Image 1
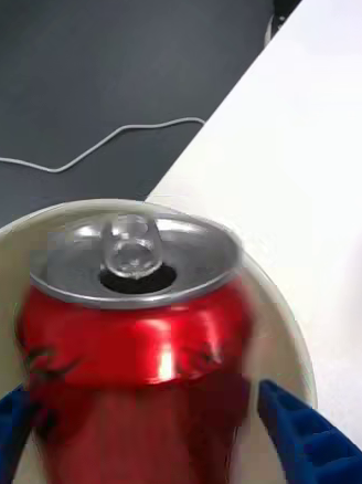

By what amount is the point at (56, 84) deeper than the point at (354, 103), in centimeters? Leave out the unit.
73.2
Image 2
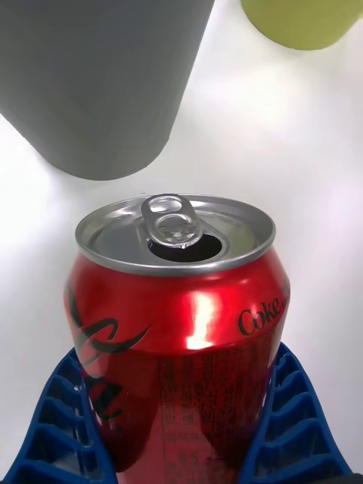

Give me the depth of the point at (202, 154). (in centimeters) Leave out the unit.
33.1
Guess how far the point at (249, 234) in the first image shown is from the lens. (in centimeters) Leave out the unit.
45.8
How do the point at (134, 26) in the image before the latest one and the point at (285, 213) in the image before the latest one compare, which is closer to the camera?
point at (285, 213) in the image before the latest one
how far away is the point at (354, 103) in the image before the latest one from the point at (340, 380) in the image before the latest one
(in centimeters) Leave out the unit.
29.6
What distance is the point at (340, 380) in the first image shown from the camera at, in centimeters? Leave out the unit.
45.0
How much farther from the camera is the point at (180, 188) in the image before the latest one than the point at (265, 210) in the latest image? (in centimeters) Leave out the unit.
12.6
